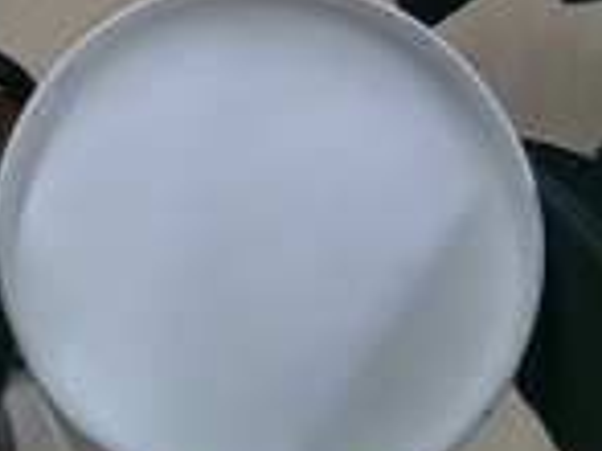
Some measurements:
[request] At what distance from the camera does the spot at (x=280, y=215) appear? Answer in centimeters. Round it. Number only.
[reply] 8
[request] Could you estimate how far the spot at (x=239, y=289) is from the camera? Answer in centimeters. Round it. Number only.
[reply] 8
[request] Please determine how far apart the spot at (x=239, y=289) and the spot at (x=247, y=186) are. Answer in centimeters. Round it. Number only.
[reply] 1
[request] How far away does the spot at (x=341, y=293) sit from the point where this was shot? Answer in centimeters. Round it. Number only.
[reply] 8
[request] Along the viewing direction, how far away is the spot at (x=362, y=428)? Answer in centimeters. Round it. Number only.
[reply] 8
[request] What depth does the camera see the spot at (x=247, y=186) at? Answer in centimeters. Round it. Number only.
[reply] 8
